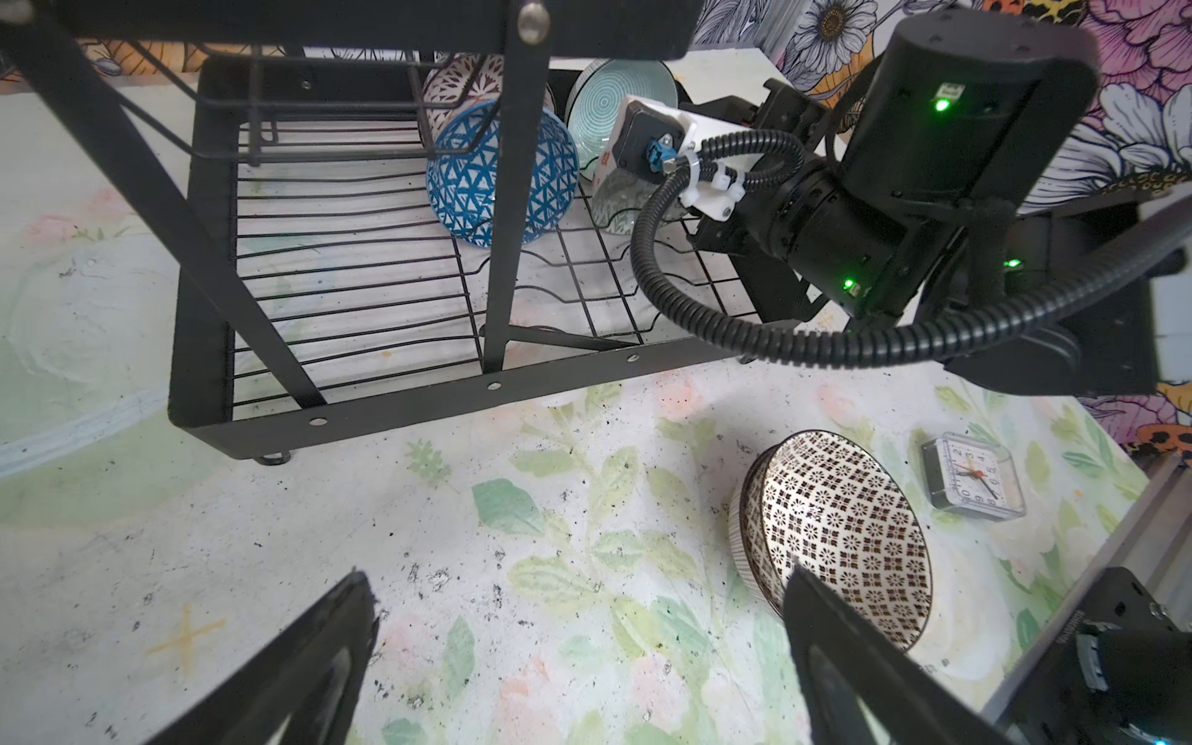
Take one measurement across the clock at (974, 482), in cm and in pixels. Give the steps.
Actual size ≈ 6.4 cm
Edge pixels: (969, 437), (978, 516)
Apparent size = √((978 − 969)² + (516 − 437)²) = 80 px
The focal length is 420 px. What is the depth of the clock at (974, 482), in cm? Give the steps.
Depth = focal length × actual size / apparent size = 420 × 6.4 / 80 = 33.6 cm
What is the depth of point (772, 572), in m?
0.224
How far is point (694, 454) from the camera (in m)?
0.331
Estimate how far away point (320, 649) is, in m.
0.073
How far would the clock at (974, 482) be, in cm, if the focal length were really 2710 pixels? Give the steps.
Depth = focal length × actual size / apparent size = 2710 × 6.4 / 80 = 216.8 cm
